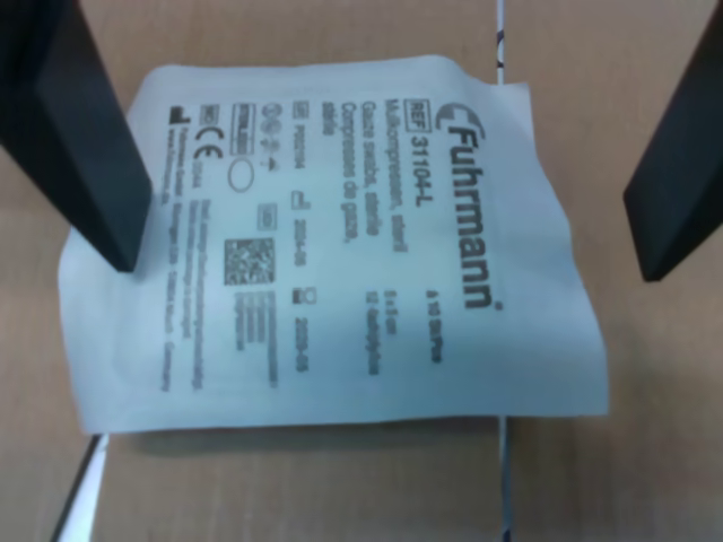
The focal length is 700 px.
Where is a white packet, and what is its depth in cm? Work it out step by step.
Pixel: (329, 242)
Edge pixels: (63, 252), (569, 234)
Apparent span = sqrt((569 - 63)**2 + (252 - 234)**2) = 506 px
Physical span ~ 8.7 cm
Depth = focal length * physical span / apparent span = 700 * 8.7 / 506 = 12.0 cm
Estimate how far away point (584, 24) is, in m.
0.17
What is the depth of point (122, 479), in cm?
13.0
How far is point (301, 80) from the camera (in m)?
0.13
